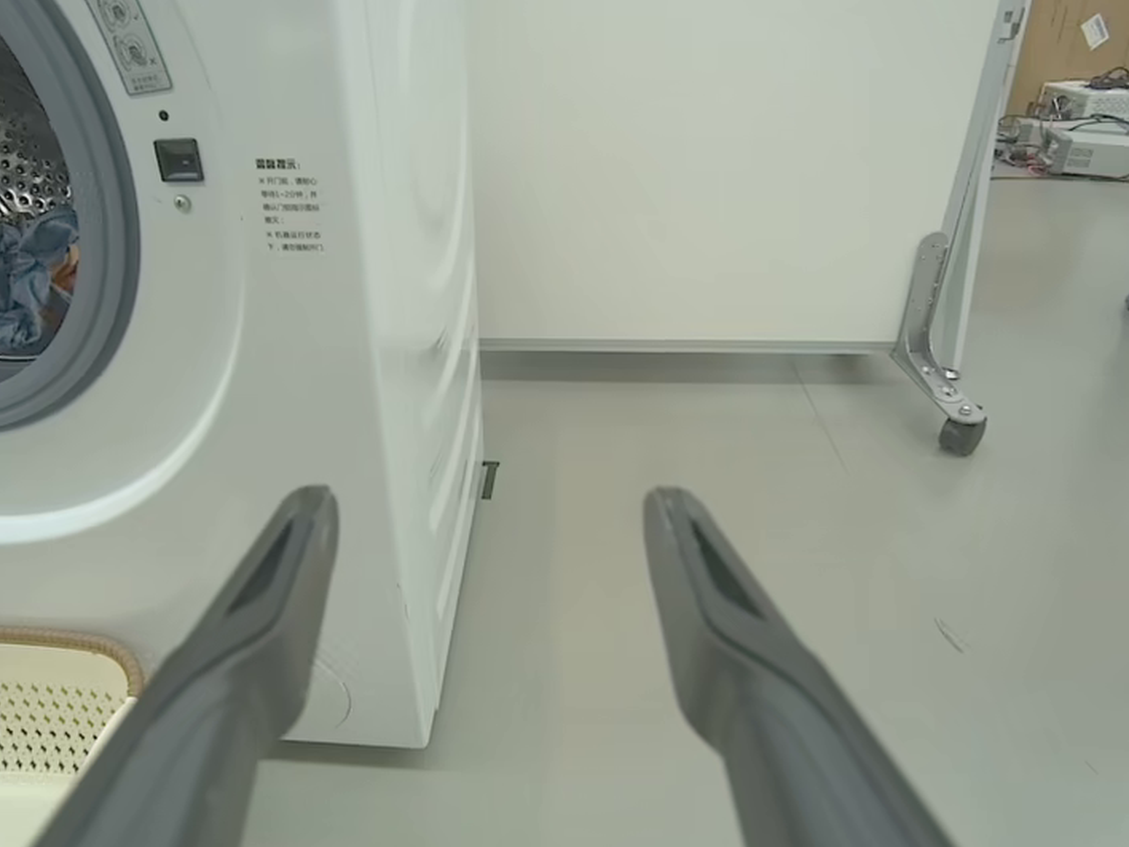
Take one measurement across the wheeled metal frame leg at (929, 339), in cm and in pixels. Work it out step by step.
Actual span: about 25.6 cm
Endpoints: (915, 268), (953, 454)
Span in pixels = sqrt((953 - 915)^2 + (454 - 268)^2) = 190 px
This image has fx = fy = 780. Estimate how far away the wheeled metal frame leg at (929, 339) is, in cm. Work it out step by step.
Distance = focal length * actual span / span in pixels = 780 * 25.6 / 190 = 105.1 cm
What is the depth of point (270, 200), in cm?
39.8
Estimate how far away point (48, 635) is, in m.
0.582
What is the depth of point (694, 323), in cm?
109.7
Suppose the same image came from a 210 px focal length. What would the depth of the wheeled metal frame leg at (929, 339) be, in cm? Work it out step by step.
Distance = focal length * actual span / span in pixels = 210 * 25.6 / 190 = 28.3 cm
